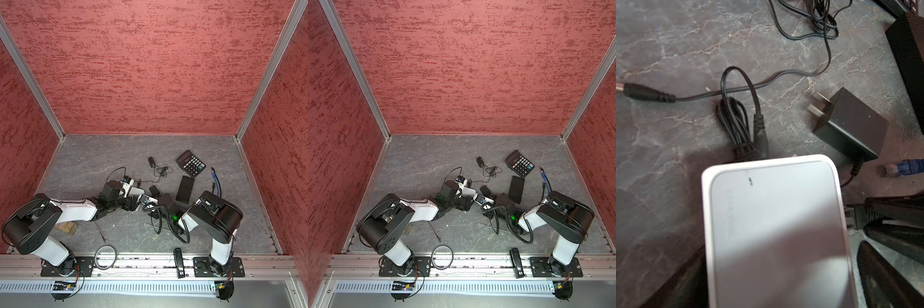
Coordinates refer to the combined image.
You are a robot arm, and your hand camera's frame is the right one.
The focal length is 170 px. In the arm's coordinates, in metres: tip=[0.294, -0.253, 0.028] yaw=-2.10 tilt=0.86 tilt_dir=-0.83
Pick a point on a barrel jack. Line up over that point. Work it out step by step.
Barrel jack: pixel (629, 91)
Where the gripper would land: (773, 247)
Gap right in the image ≈ -0.093 m
Gap up in the image ≈ 0.084 m
Image right, in the arm's axes = (cos(yaw), sin(yaw)) = (cos(-2.10), sin(-2.10)) = (-0.505, -0.863)
Image up, in the arm's axes = (-sin(yaw), cos(yaw)) = (0.863, -0.505)
Move = gap right * image right + gap up * image up = -0.093 * (-0.505, -0.863) + 0.084 * (0.863, -0.505) = (0.119, 0.038) m
Target = tip + move = (0.294, -0.253) + (0.119, 0.038) = (0.413, -0.215) m
Length of the move = sqrt(0.119^2 + 0.038^2) = 0.125 m
Lined up to begin with (within 0.02 m)? 0.125 >= 0.02, so no
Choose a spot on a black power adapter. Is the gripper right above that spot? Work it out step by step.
Black power adapter: pixel (847, 125)
Where the gripper would land: (773, 247)
Gap right in the image ≈ 0.047 m
Gap up in the image ≈ 0.078 m
Image right, in the arm's axes = (cos(yaw), sin(yaw)) = (cos(-2.10), sin(-2.10)) = (-0.505, -0.863)
Image up, in the arm's axes = (-sin(yaw), cos(yaw)) = (0.863, -0.505)
Move = gap right * image right + gap up * image up = 0.047 * (-0.505, -0.863) + 0.078 * (0.863, -0.505) = (0.044, -0.080) m
Target = tip + move = (0.294, -0.253) + (0.044, -0.080) = (0.338, -0.333) m
Length of the move = sqrt(0.044^2 + (-0.080)^2) = 0.091 m
Lined up (within 0.02 m)? 0.091 >= 0.02, so no
